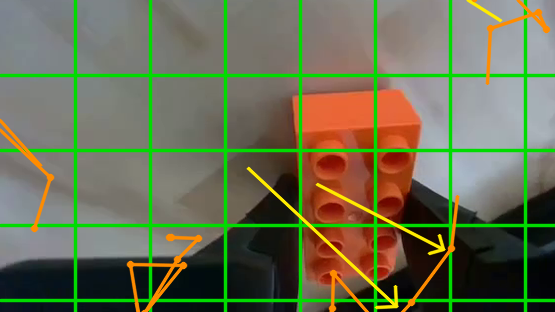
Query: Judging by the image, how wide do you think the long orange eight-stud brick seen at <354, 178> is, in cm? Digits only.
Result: 3.1
